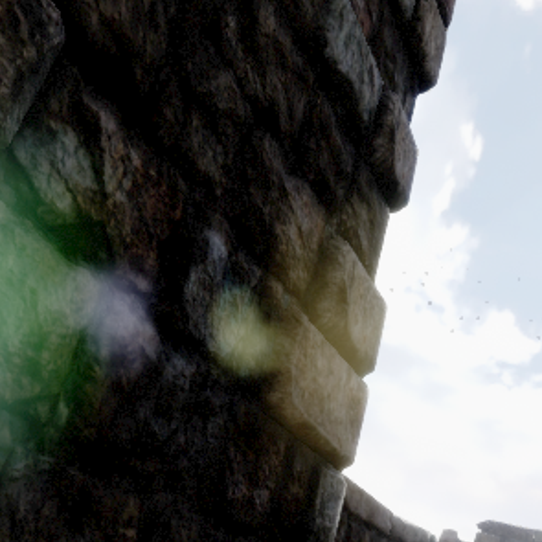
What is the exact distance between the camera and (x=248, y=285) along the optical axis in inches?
75.7

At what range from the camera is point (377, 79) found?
2.79 meters

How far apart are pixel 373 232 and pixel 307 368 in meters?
0.93

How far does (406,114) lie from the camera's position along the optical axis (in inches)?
126

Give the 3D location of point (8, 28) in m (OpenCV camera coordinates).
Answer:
(-0.51, -0.46, 1.11)

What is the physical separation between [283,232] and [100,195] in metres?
0.85

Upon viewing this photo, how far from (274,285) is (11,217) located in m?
1.04

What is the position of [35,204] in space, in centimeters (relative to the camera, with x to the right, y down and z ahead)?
(-51, -14, 124)

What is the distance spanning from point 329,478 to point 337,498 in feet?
0.32

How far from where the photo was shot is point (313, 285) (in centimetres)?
229

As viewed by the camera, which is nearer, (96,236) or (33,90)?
(33,90)

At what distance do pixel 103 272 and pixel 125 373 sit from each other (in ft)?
0.86

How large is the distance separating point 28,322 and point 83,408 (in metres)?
0.25

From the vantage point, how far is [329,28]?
2387 millimetres

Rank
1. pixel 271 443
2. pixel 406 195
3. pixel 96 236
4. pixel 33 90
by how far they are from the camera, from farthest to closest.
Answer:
pixel 406 195, pixel 271 443, pixel 96 236, pixel 33 90

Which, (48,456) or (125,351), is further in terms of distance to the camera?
(125,351)

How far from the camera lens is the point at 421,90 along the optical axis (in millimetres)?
3403

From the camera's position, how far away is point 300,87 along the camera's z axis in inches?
89.1

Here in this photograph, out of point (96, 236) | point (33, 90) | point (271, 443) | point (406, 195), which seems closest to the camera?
point (33, 90)

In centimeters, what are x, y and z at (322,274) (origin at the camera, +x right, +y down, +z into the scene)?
(19, 2, 232)

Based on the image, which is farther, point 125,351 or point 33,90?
point 125,351

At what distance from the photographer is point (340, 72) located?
245cm

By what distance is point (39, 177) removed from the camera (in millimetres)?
1251
